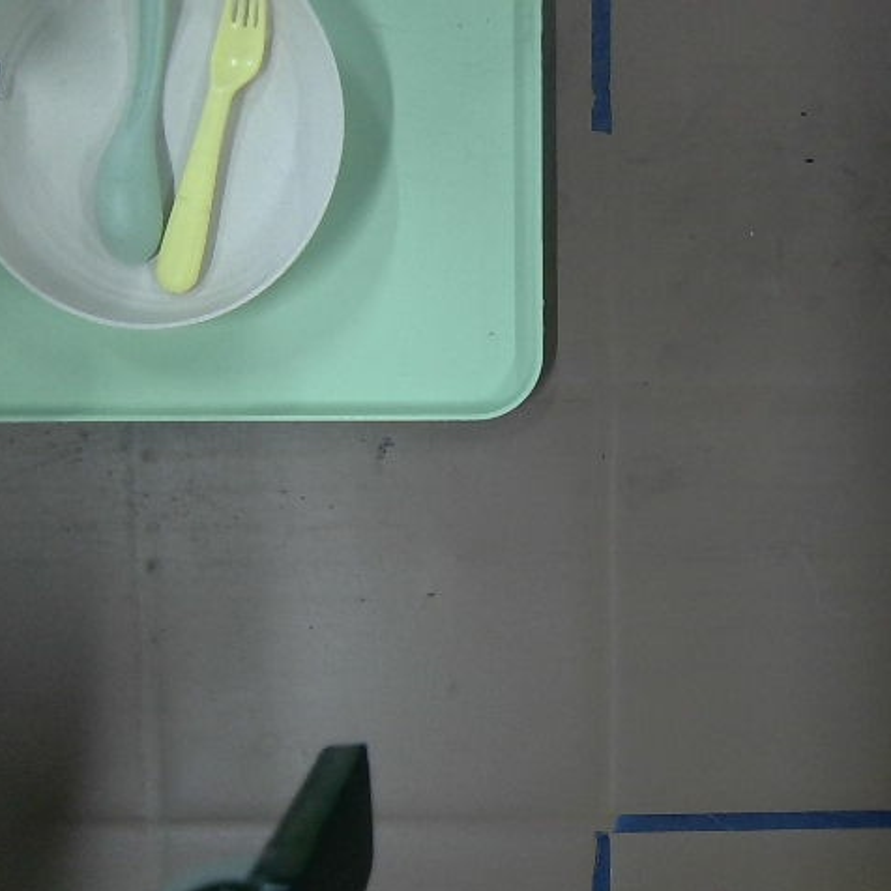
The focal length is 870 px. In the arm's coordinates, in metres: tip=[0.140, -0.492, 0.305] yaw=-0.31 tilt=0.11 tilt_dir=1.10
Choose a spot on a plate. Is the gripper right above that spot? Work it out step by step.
Plate: pixel (34, 145)
Where the gripper would land: (581, 556)
Error right in the picture ~ -0.274 m
Error up in the picture ~ 0.215 m
Picture right, in the arm's axes = (cos(yaw), sin(yaw)) = (cos(-0.31), sin(-0.31)) = (0.952, -0.305)
Picture up, in the arm's axes = (-sin(yaw), cos(yaw)) = (0.305, 0.952)
Move = error right * picture right + error up * picture up = -0.274 * (0.952, -0.305) + 0.215 * (0.305, 0.952) = (-0.195, 0.288) m
New position = tip + move = (0.140, -0.492) + (-0.195, 0.288) = (-0.055, -0.204) m
Length of the move = sqrt((-0.195)**2 + 0.288**2) = 0.348 m
Lined up (within 0.02 m)? 0.348 >= 0.02, so no
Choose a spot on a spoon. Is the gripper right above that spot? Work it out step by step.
Spoon: pixel (131, 186)
Where the gripper would land: (581, 556)
Error right in the picture ~ -0.224 m
Error up in the picture ~ 0.193 m
Picture right, in the arm's axes = (cos(yaw), sin(yaw)) = (cos(-0.31), sin(-0.31)) = (0.952, -0.305)
Picture up, in the arm's axes = (-sin(yaw), cos(yaw)) = (0.305, 0.952)
Move = error right * picture right + error up * picture up = -0.224 * (0.952, -0.305) + 0.193 * (0.305, 0.952) = (-0.154, 0.252) m
New position = tip + move = (0.140, -0.492) + (-0.154, 0.252) = (-0.014, -0.240) m
Length of the move = sqrt((-0.154)**2 + 0.252**2) = 0.295 m
Lined up (within 0.02 m)? 0.295 >= 0.02, so no
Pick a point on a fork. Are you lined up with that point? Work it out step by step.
Fork: pixel (238, 51)
Where the gripper would land: (581, 556)
Error right in the picture ~ -0.166 m
Error up in the picture ~ 0.257 m
Picture right, in the arm's axes = (cos(yaw), sin(yaw)) = (cos(-0.31), sin(-0.31)) = (0.952, -0.305)
Picture up, in the arm's axes = (-sin(yaw), cos(yaw)) = (0.305, 0.952)
Move = error right * picture right + error up * picture up = -0.166 * (0.952, -0.305) + 0.257 * (0.305, 0.952) = (-0.080, 0.295) m
New position = tip + move = (0.140, -0.492) + (-0.080, 0.295) = (0.060, -0.197) m
Length of the move = sqrt((-0.080)**2 + 0.295**2) = 0.306 m
Lined up (within 0.02 m)? 0.306 >= 0.02, so no
